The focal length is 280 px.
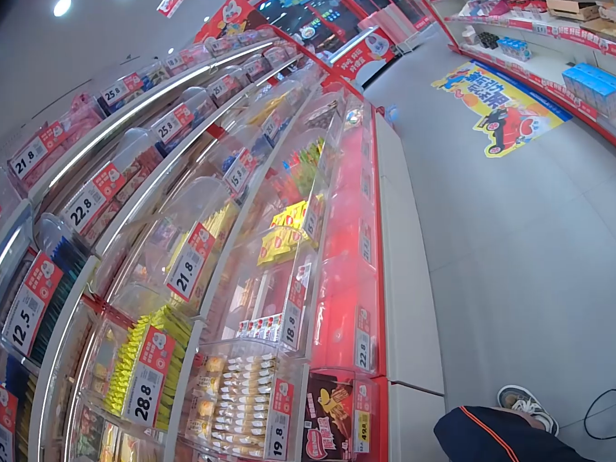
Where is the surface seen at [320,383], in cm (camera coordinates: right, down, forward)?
(1.8, 34.9, 57.8)

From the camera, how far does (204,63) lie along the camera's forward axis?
98.4cm

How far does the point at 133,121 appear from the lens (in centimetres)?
87.0

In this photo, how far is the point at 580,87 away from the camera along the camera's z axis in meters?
0.60

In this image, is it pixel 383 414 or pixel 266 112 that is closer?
pixel 383 414

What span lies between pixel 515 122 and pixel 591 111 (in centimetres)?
51.6

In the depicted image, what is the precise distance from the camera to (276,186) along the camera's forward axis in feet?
3.76

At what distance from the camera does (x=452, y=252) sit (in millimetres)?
1073

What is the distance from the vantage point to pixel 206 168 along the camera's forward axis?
1.13 meters

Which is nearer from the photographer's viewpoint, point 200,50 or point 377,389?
point 377,389

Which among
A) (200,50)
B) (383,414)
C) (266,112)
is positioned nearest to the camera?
(383,414)

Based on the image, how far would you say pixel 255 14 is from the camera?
67.09 inches

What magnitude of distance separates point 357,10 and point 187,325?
440.5 cm

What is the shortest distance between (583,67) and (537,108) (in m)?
0.43

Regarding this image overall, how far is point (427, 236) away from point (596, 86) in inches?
42.24

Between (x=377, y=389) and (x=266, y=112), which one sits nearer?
(x=377, y=389)

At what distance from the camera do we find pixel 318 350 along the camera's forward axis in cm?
84.6

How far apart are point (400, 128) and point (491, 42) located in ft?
3.53

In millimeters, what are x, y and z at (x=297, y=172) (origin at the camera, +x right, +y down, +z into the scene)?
(-46, -235, 1118)

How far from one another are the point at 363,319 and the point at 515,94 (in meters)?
1.60

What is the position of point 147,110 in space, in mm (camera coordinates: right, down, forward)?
(-681, -490, 934)

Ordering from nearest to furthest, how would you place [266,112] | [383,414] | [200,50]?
[383,414], [200,50], [266,112]

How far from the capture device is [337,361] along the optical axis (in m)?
0.80
